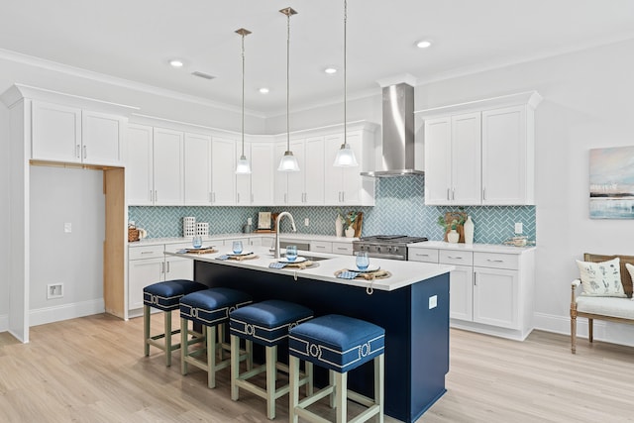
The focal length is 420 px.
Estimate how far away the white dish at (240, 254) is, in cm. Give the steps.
Edges: (226, 255), (255, 255)
Actual span ≈ 24.5 cm
Span in pixels = 255 - 226 = 29 px
Distance from the camera = focal length · actual span / span in pixels = 420 · 24.5 / 29 = 354.8 cm
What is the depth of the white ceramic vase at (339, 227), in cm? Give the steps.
Edges: (339, 214), (338, 237)
Actual span ≈ 33.5 cm
Span in pixels = √((339 - 338)² + (237 - 214)²) = 23 px
Distance from the camera = focal length · actual span / span in pixels = 420 · 33.5 / 23 = 611.7 cm
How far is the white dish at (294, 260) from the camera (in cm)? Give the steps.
Edges: (278, 260), (306, 259)
Actual span ≈ 21.3 cm
Span in pixels = √((306 - 278)² + (260 - 259)²) = 28 px
Distance from the camera = focal length · actual span / span in pixels = 420 · 21.3 / 28 = 319.5 cm
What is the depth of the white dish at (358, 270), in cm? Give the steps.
Edges: (347, 268), (380, 268)
Actual span ≈ 22.6 cm
Span in pixels = 380 - 347 = 33 px
Distance from the camera = focal length · actual span / span in pixels = 420 · 22.6 / 33 = 287.6 cm
